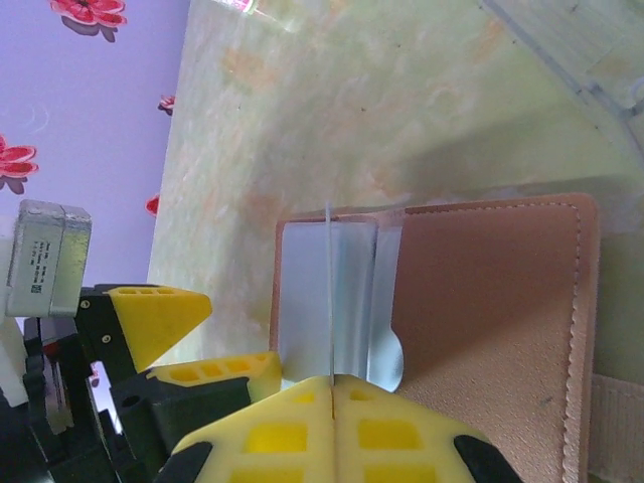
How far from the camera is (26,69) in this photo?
0.561 metres

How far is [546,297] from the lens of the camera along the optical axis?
0.312 ft

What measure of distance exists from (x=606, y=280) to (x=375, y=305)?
75 mm

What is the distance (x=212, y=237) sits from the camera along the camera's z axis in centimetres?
34.2

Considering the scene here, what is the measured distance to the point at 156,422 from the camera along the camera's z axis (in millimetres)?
140

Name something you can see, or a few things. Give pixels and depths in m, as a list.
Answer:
- thin sheet (329, 292): 0.163 m

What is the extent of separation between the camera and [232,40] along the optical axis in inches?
14.89

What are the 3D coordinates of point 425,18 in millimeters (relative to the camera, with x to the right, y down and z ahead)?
(40, -90, 156)

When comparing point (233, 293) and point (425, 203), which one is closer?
point (425, 203)

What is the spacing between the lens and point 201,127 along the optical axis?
17.00 inches

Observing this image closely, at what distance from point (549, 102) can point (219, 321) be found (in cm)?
25.8

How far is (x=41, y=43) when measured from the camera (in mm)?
572

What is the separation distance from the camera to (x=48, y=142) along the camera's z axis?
57.4cm

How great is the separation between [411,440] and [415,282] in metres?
0.069

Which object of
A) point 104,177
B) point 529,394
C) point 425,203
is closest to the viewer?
point 529,394

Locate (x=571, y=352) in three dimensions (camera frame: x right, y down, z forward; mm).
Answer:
(57, 25, 89)

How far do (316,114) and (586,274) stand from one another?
0.166 metres
